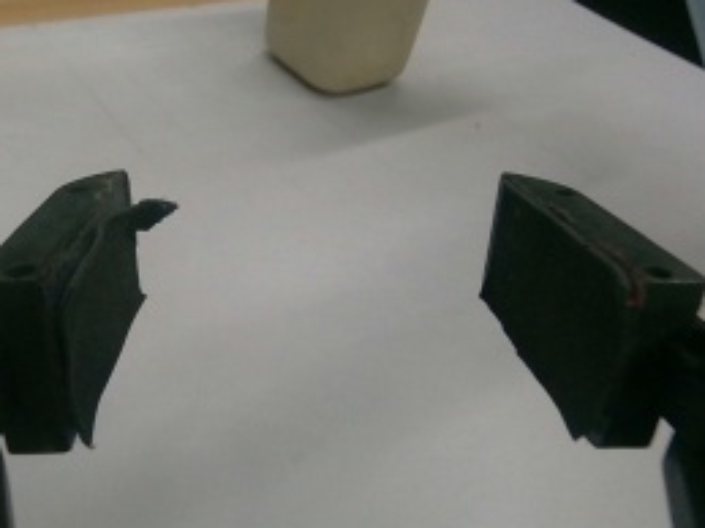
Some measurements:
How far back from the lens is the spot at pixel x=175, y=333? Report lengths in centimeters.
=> roughly 22.5 cm
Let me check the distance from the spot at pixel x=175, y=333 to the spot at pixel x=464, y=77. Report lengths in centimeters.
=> roughly 32.2 cm
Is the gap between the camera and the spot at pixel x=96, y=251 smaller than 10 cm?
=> yes
